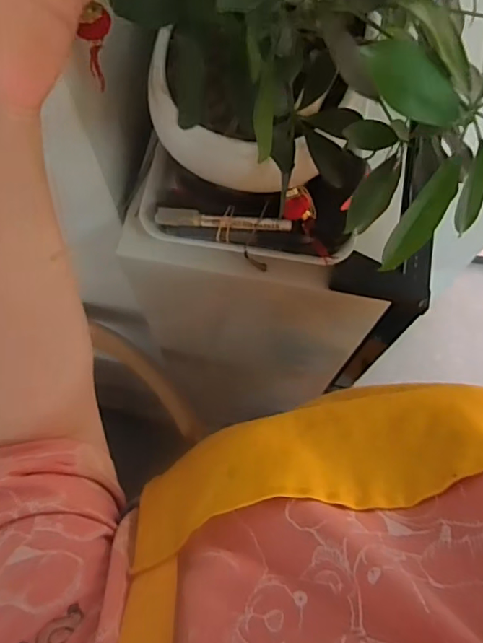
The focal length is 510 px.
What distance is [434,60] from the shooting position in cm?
19.1

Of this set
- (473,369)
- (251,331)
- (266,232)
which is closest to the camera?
(266,232)

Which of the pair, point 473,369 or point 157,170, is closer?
point 157,170

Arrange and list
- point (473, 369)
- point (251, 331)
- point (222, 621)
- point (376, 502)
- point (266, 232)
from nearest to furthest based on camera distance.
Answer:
point (222, 621) → point (376, 502) → point (266, 232) → point (251, 331) → point (473, 369)

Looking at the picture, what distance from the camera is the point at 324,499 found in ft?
0.87

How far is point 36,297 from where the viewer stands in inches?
10.88

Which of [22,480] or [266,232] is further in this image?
[266,232]

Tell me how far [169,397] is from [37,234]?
52.6cm

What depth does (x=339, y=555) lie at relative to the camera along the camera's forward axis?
23.2 cm

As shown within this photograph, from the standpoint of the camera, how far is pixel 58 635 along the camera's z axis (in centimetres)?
23.4

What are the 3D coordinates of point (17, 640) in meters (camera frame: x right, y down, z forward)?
(-0.100, 0.143, 0.229)

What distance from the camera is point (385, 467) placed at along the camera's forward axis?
0.28 meters

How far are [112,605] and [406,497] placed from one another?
0.15 m

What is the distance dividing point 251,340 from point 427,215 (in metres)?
1.05

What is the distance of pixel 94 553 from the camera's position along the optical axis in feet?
0.91

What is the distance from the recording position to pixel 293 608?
22.9 centimetres

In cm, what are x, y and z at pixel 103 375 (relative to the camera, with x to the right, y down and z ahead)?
(-23.5, 9.2, 87.1)

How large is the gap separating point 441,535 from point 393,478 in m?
0.04

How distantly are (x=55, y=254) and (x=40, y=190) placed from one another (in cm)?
3.6

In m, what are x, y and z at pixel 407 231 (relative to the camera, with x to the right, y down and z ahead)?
(0.077, -0.042, 0.236)

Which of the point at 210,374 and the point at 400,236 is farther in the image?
the point at 210,374

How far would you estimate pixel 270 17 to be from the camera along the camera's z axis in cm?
24.4

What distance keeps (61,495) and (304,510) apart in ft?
0.45
